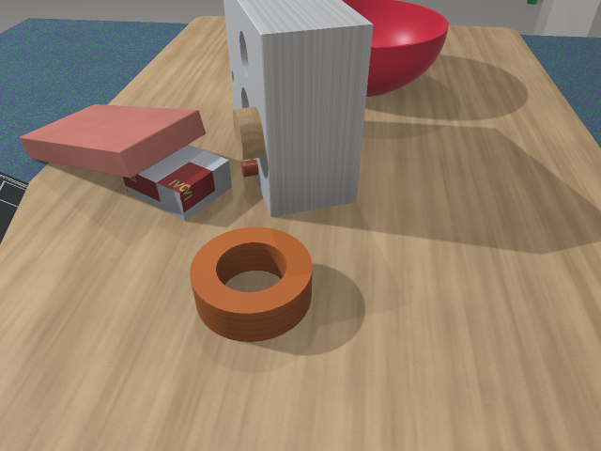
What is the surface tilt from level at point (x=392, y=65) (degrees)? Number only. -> 79
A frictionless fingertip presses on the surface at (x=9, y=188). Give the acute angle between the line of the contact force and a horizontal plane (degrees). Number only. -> 51
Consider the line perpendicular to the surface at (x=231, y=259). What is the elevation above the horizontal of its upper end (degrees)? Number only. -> 0
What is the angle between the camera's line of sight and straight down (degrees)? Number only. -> 50
